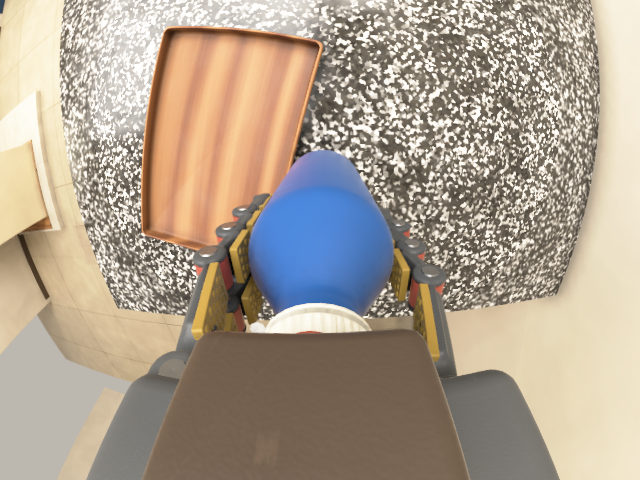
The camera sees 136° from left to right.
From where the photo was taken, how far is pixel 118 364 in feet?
6.541

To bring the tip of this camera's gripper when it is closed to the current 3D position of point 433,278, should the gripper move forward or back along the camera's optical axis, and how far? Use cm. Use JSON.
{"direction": "back", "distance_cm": 6.6}

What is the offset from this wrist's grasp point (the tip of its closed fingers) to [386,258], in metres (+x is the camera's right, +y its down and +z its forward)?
(0.024, 0.011, -0.065)

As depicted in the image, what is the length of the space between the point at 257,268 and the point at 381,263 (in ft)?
0.156

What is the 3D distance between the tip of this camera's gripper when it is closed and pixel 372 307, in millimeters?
231

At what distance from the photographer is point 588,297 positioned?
27.7 cm

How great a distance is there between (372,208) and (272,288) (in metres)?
0.050

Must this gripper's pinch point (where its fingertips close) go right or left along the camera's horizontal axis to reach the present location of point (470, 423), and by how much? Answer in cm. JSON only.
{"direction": "right", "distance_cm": 2.5}

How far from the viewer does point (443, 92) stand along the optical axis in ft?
0.792

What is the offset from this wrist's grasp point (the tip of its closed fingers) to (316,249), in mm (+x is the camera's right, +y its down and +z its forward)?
(-3, 7, -82)

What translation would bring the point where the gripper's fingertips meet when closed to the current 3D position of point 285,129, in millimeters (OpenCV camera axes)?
(-38, -111, 94)

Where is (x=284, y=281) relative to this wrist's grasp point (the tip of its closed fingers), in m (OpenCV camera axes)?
(-0.013, 0.017, -0.084)

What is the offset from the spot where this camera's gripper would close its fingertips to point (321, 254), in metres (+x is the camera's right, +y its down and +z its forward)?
(-0.001, 0.009, -0.083)

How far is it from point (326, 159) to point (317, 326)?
13.3 centimetres

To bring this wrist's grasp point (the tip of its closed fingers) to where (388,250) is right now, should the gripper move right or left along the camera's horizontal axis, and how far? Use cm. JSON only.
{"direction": "right", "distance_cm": 2.5}

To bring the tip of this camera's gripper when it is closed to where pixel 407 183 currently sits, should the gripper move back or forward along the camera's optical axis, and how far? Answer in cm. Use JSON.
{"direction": "forward", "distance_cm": 12.0}

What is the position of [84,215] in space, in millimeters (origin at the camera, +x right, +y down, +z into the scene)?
(-372, -39, 310)

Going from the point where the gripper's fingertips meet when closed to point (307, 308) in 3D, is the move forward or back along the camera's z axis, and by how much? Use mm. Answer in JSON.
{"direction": "back", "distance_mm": 103}

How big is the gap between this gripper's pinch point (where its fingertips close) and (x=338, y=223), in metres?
0.076

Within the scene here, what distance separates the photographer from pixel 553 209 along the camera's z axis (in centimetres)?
29.2
